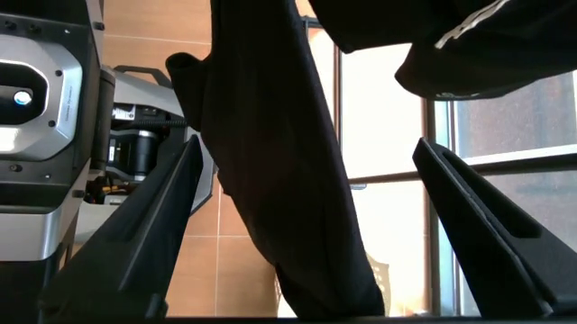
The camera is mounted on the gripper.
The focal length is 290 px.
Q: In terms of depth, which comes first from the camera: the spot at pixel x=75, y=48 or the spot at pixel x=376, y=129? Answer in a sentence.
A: Between the spot at pixel x=75, y=48 and the spot at pixel x=376, y=129, the lens is nearest to the spot at pixel x=75, y=48.
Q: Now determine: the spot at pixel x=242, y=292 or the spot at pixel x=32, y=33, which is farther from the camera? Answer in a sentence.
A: Of the spot at pixel x=242, y=292 and the spot at pixel x=32, y=33, the one sitting further away is the spot at pixel x=242, y=292.
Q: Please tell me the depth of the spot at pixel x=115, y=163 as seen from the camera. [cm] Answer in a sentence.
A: The spot at pixel x=115, y=163 lies at roughly 95.6 cm from the camera.
